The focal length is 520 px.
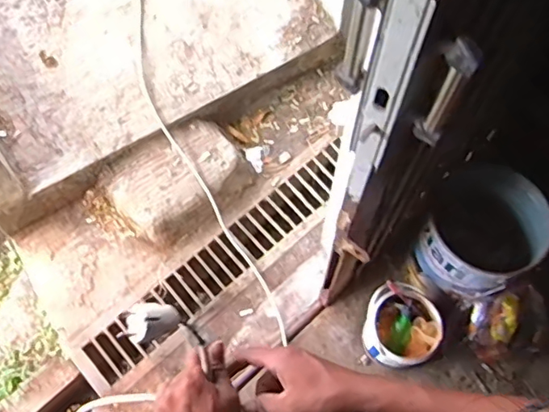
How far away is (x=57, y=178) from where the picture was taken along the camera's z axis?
1.538m

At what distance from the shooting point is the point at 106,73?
1.630m

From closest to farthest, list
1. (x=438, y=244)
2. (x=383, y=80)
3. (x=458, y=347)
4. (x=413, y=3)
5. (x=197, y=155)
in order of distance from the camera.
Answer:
(x=413, y=3)
(x=383, y=80)
(x=438, y=244)
(x=458, y=347)
(x=197, y=155)

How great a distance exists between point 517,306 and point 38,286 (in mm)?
1330

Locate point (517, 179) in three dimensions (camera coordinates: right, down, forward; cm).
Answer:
(58.2, -6.3, 124.8)

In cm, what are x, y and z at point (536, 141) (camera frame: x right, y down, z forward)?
(72.5, -17.8, 144.0)

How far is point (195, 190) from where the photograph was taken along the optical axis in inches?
62.79

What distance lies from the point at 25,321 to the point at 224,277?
0.687m

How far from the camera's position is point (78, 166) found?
1555mm

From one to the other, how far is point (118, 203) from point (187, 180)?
227mm

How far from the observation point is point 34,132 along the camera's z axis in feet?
5.100

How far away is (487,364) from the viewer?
4.490 feet

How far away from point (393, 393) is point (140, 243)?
1218 mm

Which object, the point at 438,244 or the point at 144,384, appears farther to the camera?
the point at 144,384

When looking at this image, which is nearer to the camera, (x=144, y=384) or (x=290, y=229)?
(x=144, y=384)

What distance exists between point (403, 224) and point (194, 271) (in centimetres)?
63.8

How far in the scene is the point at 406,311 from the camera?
131.8 centimetres

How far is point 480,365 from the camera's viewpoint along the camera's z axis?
137.6 cm

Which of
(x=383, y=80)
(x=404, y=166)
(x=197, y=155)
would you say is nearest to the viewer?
(x=383, y=80)

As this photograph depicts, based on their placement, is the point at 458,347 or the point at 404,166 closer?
the point at 404,166

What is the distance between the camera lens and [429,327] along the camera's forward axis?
129.3 centimetres

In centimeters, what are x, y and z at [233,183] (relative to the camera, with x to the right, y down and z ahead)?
(-12.8, -7.0, 164.3)

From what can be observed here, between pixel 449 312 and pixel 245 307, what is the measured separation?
57.6 cm
